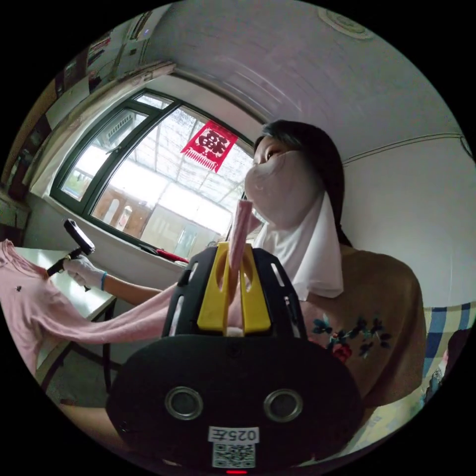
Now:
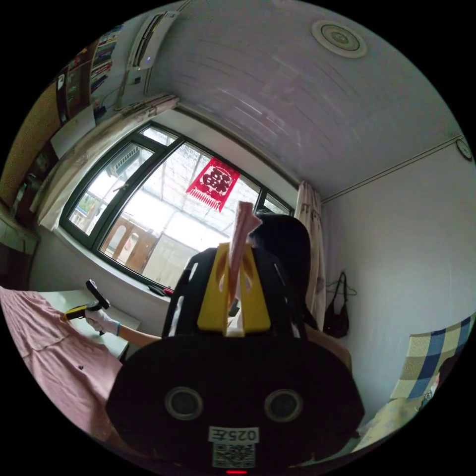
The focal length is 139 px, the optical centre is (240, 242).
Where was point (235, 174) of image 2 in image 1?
[233, 137]
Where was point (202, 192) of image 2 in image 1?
[197, 152]
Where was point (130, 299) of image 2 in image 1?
[120, 258]
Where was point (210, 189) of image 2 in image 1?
[206, 150]
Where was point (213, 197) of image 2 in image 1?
[209, 158]
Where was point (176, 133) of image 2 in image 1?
[172, 97]
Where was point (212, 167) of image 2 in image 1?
[209, 130]
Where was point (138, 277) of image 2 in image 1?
[130, 239]
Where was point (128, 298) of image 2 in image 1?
[117, 258]
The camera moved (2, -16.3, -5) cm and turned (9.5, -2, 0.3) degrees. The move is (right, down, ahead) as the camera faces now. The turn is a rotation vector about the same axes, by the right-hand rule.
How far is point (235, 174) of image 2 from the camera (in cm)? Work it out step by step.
Match in image 1: (233, 137)
Lens distortion: too large to triangulate
Estimated depth ≈ 172.0 cm
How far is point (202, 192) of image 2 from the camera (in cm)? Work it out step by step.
Match in image 1: (197, 152)
Lens distortion: too large to triangulate
Estimated depth ≈ 147.1 cm
